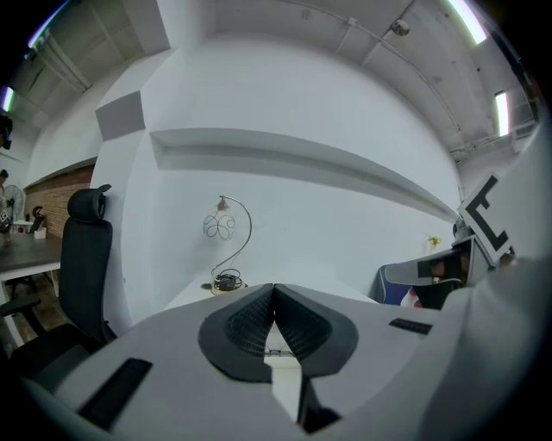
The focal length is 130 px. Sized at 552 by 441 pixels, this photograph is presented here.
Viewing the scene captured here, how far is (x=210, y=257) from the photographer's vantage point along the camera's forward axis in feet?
1.986

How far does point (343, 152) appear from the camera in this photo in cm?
60.9

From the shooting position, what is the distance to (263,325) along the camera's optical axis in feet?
0.267

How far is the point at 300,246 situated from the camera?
69.3 centimetres

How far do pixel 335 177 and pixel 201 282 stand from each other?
37.90 inches

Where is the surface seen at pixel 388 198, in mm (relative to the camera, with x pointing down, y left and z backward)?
(-190, -930, -854)

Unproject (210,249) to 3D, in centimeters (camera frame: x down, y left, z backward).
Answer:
(13.9, 31.9, -60.8)

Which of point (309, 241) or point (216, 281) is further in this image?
point (309, 241)

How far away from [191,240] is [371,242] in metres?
1.123

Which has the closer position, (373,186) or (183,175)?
(183,175)

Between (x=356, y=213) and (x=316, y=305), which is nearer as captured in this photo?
(x=316, y=305)

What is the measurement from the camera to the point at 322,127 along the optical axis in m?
0.578

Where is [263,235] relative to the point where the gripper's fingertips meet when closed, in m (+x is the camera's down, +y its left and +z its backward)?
(0.018, 0.065, -0.550)

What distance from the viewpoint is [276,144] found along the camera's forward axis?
0.617 m

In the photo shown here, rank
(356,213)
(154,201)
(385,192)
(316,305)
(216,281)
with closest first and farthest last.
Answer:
(316,305), (216,281), (154,201), (356,213), (385,192)

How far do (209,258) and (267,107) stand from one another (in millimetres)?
826

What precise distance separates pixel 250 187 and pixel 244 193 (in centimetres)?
4.5

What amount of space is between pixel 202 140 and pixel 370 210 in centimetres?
114.5

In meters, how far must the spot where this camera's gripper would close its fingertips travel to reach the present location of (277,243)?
0.564

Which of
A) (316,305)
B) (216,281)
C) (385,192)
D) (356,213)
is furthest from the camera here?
(385,192)

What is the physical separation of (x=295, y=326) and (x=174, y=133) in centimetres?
83.0

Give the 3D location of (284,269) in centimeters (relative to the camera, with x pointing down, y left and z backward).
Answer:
(25.5, -5.1, -67.1)

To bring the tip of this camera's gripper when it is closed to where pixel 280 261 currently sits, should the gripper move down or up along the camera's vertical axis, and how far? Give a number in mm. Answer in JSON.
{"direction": "down", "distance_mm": 157}

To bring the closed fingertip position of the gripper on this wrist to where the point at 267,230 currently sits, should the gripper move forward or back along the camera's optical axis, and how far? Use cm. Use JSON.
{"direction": "forward", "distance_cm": 55.6}

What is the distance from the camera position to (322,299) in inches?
2.78

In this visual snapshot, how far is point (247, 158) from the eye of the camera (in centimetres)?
66.4

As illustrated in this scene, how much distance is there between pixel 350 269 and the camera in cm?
75.0
